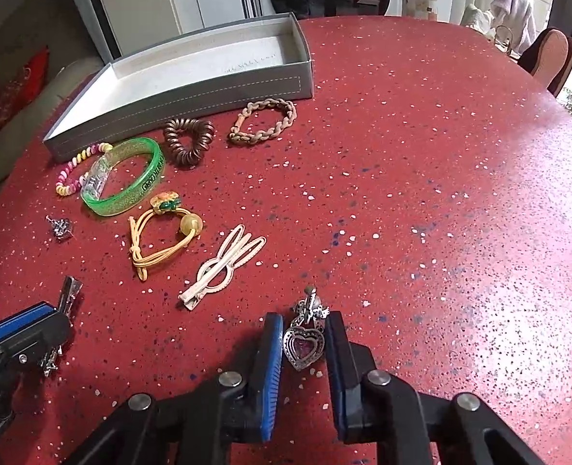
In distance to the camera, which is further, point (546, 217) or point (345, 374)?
point (546, 217)

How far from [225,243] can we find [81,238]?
0.125 meters

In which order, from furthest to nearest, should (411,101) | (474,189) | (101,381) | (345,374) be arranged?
1. (411,101)
2. (474,189)
3. (101,381)
4. (345,374)

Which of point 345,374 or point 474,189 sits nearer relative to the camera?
point 345,374

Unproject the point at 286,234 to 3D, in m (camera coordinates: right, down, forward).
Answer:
(0.000, 0.001, 0.164)

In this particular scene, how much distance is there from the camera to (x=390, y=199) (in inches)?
6.67

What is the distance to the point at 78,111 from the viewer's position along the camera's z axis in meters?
0.291

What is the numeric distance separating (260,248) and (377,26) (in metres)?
0.420

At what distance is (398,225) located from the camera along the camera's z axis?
0.158 metres

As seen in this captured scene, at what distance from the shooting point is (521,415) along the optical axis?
3.45 inches

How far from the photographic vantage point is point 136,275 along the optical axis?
16.3 cm

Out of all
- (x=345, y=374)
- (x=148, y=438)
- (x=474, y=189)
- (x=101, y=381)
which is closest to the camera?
(x=148, y=438)

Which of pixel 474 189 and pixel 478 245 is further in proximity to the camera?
pixel 474 189

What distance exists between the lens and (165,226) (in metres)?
0.181

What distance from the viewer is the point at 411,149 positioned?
19.3 centimetres

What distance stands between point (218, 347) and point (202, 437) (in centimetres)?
8.3

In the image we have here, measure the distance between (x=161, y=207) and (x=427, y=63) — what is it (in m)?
0.316

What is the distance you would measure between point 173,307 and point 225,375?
0.086m

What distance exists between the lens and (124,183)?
215 mm

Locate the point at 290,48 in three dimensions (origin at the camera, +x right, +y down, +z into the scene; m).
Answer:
(0.003, -0.227, 0.316)

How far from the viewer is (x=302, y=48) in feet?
0.856

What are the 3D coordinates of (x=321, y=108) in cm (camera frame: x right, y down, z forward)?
(2.9, -10.4, 23.3)

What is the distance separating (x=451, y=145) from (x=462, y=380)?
164 millimetres
